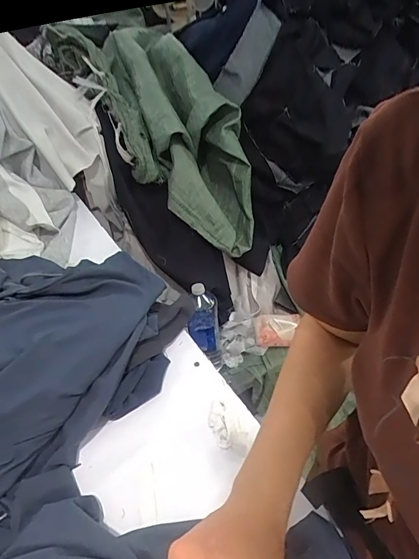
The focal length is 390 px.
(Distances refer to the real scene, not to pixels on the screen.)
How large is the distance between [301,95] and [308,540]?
97.1 cm

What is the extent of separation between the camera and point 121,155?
0.930 metres

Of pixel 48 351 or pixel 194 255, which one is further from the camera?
pixel 194 255

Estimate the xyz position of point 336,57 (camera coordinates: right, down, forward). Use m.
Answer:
(0.340, -0.596, 1.037)

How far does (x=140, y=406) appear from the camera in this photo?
0.550 meters

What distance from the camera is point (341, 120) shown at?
1.046 m

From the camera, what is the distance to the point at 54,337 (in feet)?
1.730

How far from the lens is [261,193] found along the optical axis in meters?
1.115

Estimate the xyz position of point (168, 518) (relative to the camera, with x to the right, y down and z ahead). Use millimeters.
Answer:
(-47, 274, 444)

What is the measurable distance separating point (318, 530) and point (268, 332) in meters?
0.741

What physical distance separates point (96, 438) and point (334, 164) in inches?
36.18

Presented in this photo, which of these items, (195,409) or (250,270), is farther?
(250,270)

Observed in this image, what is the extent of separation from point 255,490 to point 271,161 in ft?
3.078

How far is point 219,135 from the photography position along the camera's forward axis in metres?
0.949

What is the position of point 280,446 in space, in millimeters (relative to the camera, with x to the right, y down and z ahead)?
(60, 141, 327)

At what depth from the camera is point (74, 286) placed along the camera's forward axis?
1.972 ft

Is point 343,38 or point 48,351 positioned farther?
point 343,38

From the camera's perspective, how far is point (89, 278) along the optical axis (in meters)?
0.619

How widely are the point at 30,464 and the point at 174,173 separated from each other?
69.4 cm

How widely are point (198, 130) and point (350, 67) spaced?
43.6cm

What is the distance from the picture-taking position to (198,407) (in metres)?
0.552

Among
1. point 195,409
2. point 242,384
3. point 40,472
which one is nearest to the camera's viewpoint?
point 40,472

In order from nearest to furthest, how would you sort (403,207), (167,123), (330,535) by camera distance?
(403,207) → (330,535) → (167,123)
